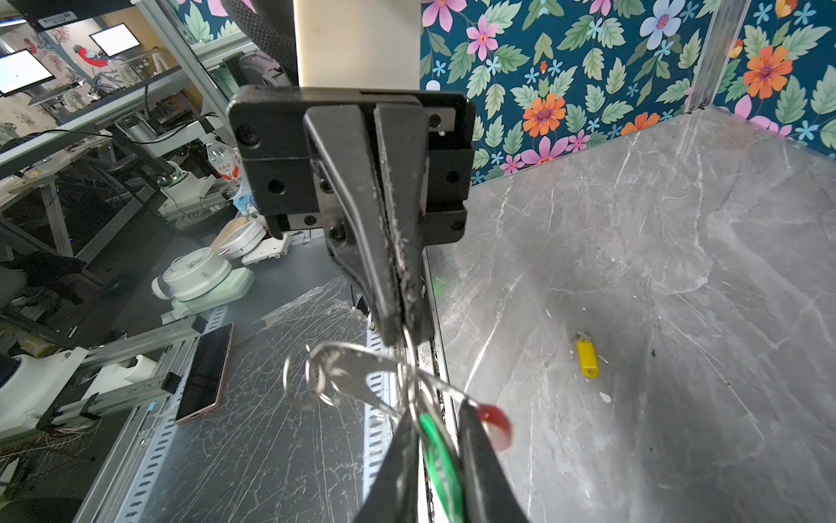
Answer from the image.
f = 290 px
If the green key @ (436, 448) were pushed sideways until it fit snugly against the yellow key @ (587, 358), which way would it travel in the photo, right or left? right
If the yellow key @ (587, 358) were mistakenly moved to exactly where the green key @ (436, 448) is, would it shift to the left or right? left
